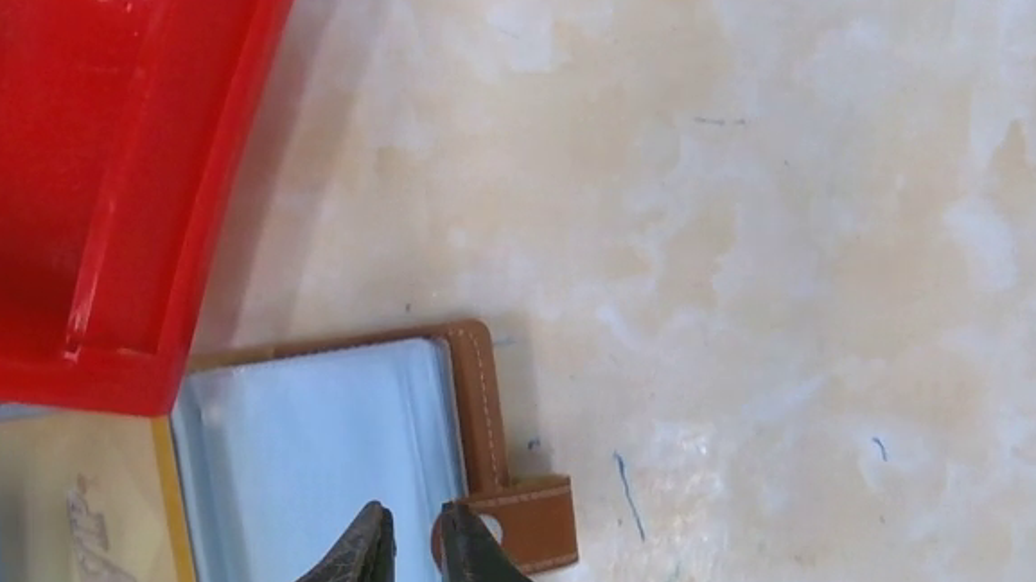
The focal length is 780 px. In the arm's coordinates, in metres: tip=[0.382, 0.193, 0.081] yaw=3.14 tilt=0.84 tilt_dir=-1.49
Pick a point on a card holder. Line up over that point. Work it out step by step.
Card holder: pixel (526, 503)
Where the gripper would land: (439, 486)
Gap right in the picture ≈ 0.022 m
Gap up in the picture ≈ -0.003 m
Picture right, in the arm's axes = (cos(yaw), sin(yaw)) = (cos(3.14), sin(3.14)) = (-1.000, 0.002)
Picture up, in the arm's axes = (-sin(yaw), cos(yaw)) = (-0.002, -1.000)
Move = gap right · picture right + gap up · picture up = 0.022 · (-1.000, 0.002) + (-0.003) · (-0.002, -1.000) = (-0.022, 0.003) m
Target = tip + move = (0.382, 0.193) + (-0.022, 0.003) = (0.360, 0.196) m
Distance to move = √((-0.022)² + 0.003²) = 0.022 m
Lined up before the move (within 0.02 m)? 0.022 ≥ 0.02, so no
